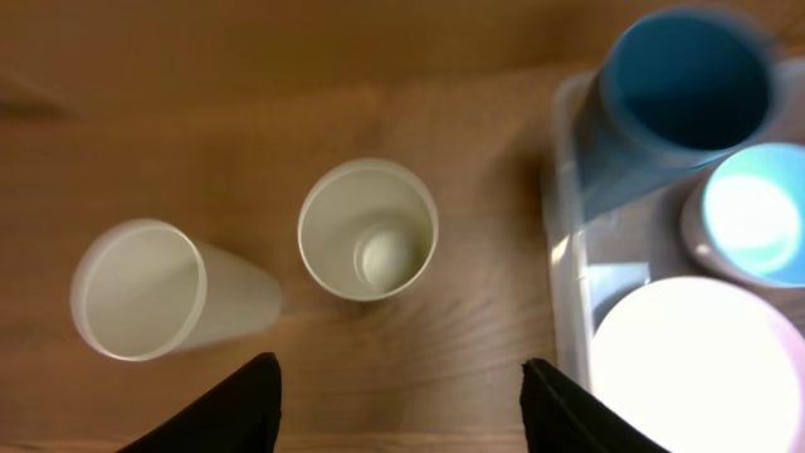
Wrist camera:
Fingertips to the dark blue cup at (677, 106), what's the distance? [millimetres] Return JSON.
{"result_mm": 281}
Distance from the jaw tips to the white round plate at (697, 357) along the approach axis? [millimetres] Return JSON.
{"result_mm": 202}
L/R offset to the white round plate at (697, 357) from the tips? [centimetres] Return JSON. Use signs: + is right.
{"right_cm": 26.2}
